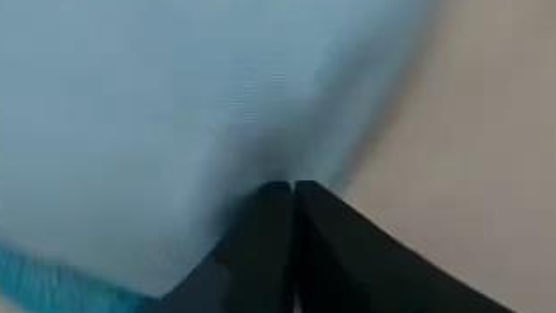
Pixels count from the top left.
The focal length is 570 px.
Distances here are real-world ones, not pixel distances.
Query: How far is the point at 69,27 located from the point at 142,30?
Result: 0.7 in
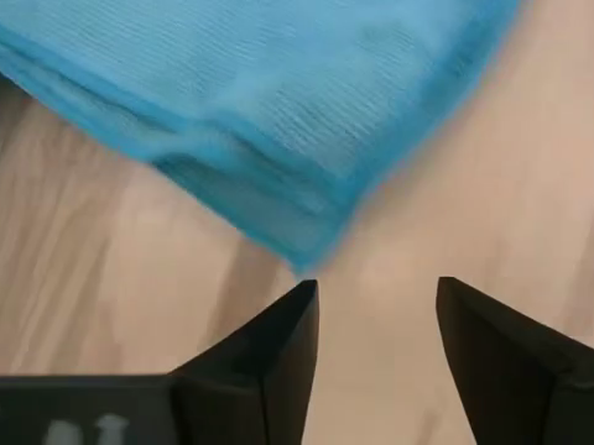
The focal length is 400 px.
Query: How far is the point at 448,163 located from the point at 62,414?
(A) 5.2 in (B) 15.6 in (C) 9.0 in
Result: (A)
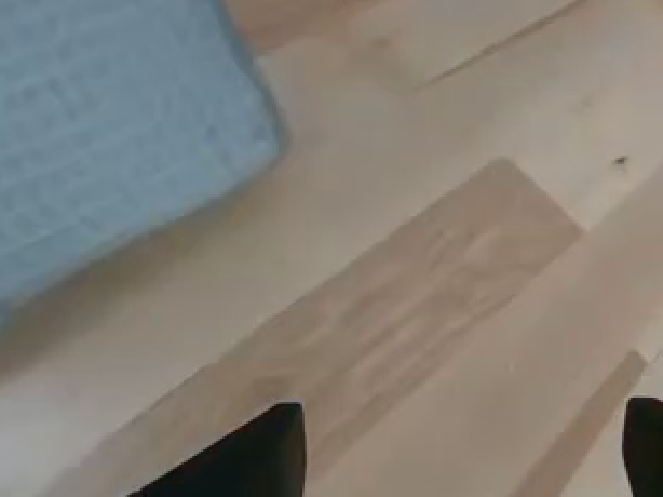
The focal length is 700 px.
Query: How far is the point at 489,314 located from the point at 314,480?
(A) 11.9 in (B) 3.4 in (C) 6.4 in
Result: (B)
